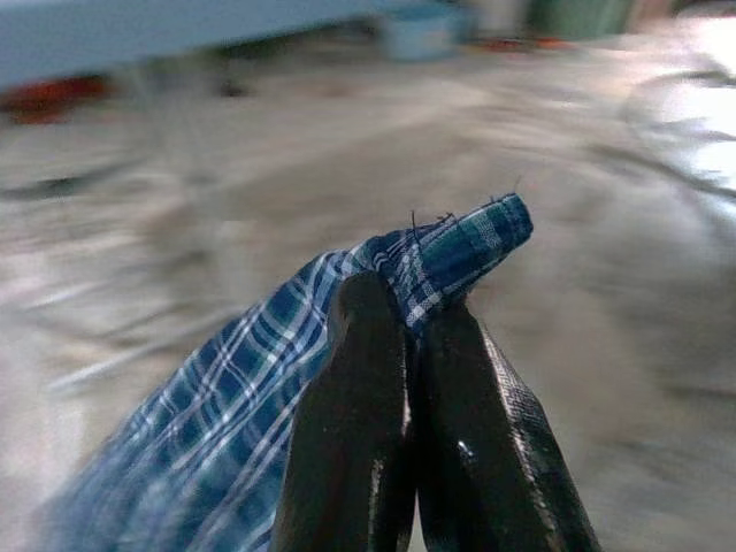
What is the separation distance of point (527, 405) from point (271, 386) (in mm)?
88

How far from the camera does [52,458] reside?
820 millimetres

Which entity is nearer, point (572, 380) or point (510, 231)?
point (510, 231)

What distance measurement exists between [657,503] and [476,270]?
94.0 centimetres

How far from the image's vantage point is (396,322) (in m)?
0.07

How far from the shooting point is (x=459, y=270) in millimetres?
79

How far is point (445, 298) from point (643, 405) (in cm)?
96.5

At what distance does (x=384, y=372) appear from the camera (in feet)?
0.21

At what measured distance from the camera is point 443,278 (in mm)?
78

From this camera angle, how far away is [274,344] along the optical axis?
141 millimetres

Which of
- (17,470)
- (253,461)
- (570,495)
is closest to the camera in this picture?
(570,495)

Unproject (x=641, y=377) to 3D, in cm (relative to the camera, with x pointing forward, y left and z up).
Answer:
(89.5, -53.1, -19.7)

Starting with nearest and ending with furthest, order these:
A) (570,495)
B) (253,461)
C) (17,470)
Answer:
1. (570,495)
2. (253,461)
3. (17,470)

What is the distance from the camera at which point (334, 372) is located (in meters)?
0.07

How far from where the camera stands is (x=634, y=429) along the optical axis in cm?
84.1

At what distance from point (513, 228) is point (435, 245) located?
0.047 feet

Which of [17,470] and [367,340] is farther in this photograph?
[17,470]

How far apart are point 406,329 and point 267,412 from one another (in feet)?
0.24

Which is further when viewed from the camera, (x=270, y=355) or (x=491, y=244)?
(x=270, y=355)

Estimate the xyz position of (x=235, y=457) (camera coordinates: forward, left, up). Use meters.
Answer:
(0.131, 0.038, -0.051)

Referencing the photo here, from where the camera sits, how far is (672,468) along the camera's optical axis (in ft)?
2.66

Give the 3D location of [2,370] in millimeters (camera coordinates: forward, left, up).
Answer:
(937, 743, -191)
